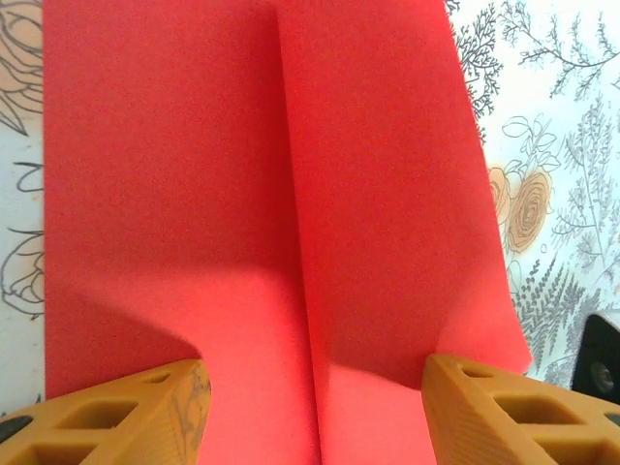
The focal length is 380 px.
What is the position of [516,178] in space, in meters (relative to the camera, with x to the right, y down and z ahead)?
(0.090, -0.023, 0.162)

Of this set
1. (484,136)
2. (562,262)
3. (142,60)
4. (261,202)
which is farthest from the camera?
(562,262)

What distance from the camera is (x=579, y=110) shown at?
18.1 cm

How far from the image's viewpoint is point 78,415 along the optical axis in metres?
0.068

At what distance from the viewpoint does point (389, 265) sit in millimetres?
91

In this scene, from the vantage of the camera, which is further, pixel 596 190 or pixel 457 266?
pixel 596 190

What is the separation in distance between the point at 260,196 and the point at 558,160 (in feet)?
0.539

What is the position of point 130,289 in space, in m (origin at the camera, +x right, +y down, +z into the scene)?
(-0.036, 0.011, 0.077)

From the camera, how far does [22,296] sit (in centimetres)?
6.7

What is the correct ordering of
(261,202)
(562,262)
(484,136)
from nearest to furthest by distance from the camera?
(261,202)
(484,136)
(562,262)

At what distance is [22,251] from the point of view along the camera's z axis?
65mm

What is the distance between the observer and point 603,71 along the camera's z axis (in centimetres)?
18.4

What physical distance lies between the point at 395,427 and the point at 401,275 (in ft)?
0.162

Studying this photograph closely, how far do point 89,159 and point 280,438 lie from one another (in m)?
0.090

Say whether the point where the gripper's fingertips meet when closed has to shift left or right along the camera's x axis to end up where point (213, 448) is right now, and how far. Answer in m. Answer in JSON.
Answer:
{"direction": "left", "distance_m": 0.026}

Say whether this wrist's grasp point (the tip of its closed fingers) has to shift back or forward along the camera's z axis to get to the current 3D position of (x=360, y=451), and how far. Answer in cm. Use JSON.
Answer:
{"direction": "forward", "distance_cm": 2.3}

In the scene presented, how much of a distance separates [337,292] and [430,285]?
0.023 meters

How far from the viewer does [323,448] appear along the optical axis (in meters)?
0.117

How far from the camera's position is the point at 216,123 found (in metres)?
0.079

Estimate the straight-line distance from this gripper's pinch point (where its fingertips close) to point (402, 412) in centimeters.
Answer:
3.1

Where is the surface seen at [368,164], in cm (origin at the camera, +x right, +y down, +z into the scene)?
(1.4, -1.5, 8.6)

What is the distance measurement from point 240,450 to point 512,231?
0.479 ft

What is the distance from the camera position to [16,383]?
70mm

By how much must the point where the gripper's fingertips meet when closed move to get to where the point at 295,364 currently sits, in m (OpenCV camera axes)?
(-0.005, 0.002, 0.013)

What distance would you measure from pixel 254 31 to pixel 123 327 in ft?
0.220

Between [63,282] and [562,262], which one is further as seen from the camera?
[562,262]

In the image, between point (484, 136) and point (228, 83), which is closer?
point (228, 83)
